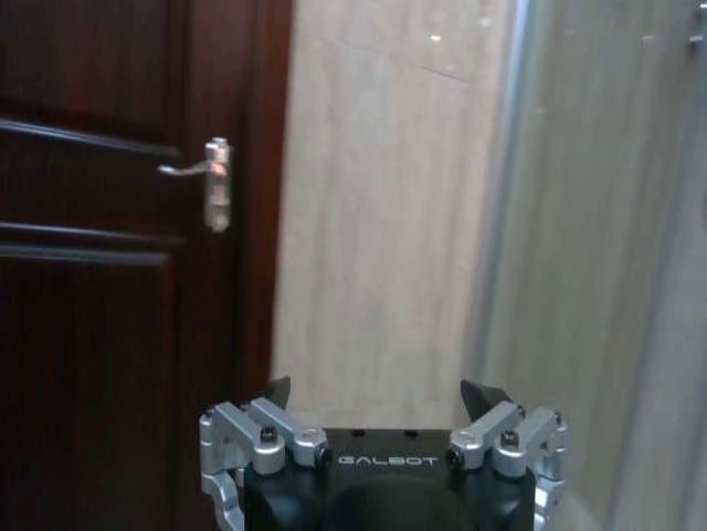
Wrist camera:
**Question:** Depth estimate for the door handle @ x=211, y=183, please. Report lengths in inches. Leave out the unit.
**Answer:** 30.3

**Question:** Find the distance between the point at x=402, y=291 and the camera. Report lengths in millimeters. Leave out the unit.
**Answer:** 870

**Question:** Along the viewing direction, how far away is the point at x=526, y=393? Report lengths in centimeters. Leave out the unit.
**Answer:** 103.1

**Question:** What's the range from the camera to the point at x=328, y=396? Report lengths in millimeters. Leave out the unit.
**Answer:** 846

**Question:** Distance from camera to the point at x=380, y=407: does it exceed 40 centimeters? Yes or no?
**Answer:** yes

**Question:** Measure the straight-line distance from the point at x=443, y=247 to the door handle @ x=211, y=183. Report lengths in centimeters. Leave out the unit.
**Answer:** 54.5

